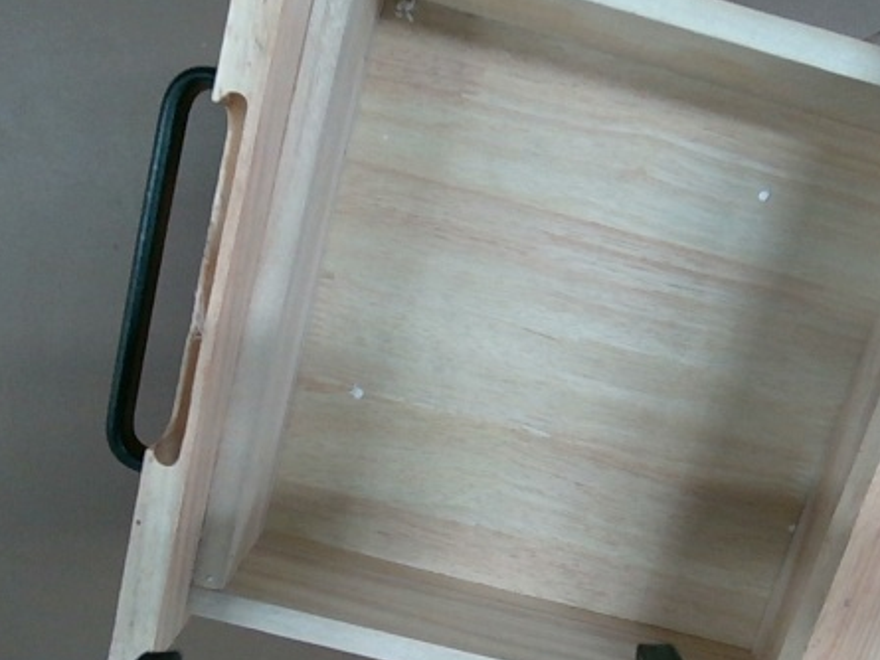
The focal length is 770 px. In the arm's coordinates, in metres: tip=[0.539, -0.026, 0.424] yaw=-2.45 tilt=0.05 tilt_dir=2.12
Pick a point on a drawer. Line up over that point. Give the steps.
Drawer: pixel (576, 348)
Spot straight below the gripper: (438, 390)
Gap right in the picture ≈ 0.067 m
Gap up in the picture ≈ 0.020 m
Picture right, in the arm's axes = (cos(yaw), sin(yaw)) = (cos(-2.45), sin(-2.45)) = (-0.770, -0.638)
Picture up, in the arm's axes = (-sin(yaw), cos(yaw)) = (0.638, -0.770)
Move = gap right · picture right + gap up · picture up = 0.067 · (-0.770, -0.638) + 0.020 · (0.638, -0.770) = (-0.039, -0.058) m
Target = tip + move = (0.539, -0.026) + (-0.039, -0.058) = (0.500, -0.084) m
Length of the move = √((-0.039)² + (-0.058)²) = 0.070 m
Lined up before moving (within 0.02 m)? 0.070 ≥ 0.02, so no
